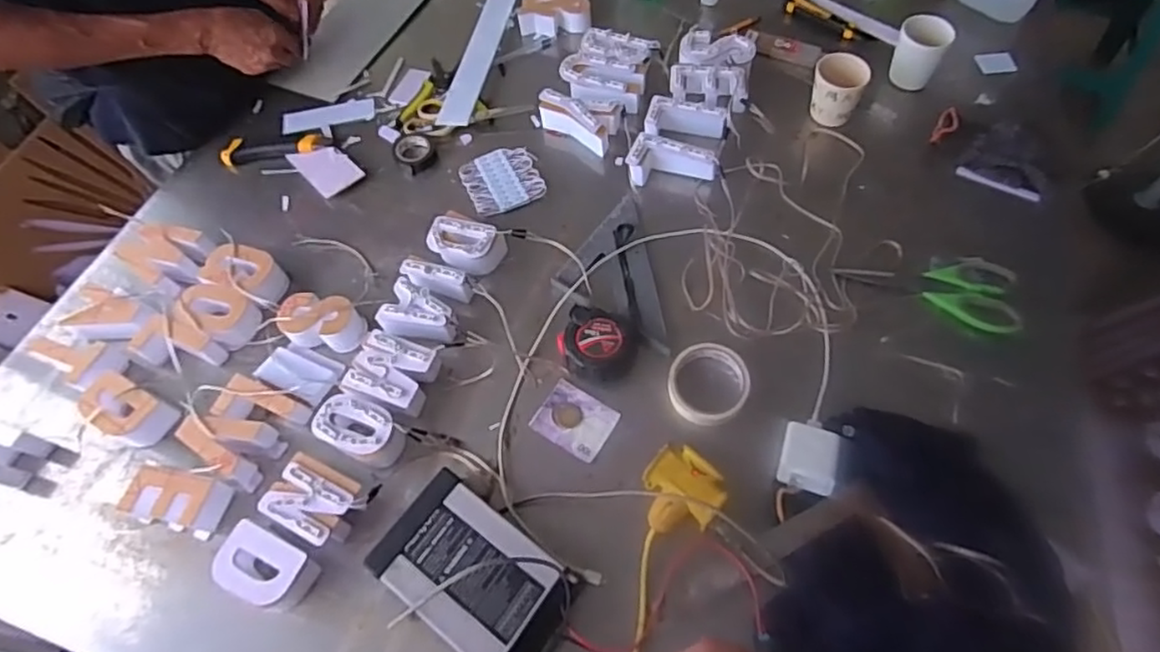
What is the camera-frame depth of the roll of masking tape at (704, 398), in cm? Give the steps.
Edges: (666, 384), (751, 384)
Real span across the line of sight ~ 9.5 cm
Span in pixels = 751 - 666 = 85 px
Focal length ~ 660 px
Distance from the camera = focal length * real span / span in pixels = 660 * 9.5 / 85 = 73.8 cm
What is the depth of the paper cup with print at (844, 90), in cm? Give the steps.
Edges: (837, 52), (837, 128)
Real span across the line of sight ~ 11.0 cm
Span in pixels = 128 - 52 = 76 px
Distance from the camera = focal length * real span / span in pixels = 660 * 11.0 / 76 = 95.5 cm
